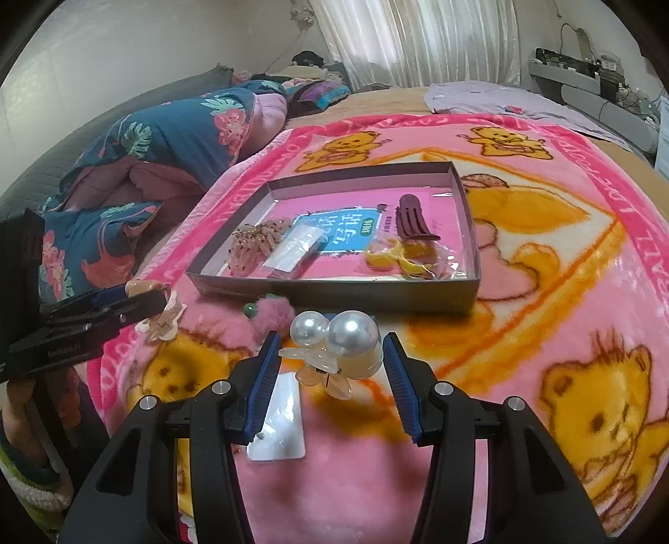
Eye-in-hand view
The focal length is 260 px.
What is the Euclidean distance between the pearl hair clip at (335, 347) and the pink pompom at (272, 314)?
A) 101 millimetres
B) 53 millimetres
C) 28 millimetres

A

Say which is nearer to the lens: the pink pompom at (272, 314) or the white card at (278, 423).
A) the white card
B) the pink pompom

A

Can you tell me whether point (169, 376) or the pearl hair clip at (335, 347) is closer to the camera?
A) the pearl hair clip at (335, 347)
B) point (169, 376)

A

Checking: how far is point (320, 144) from my camera right now?
A) 363 millimetres
B) 213 millimetres
C) 619 millimetres

C

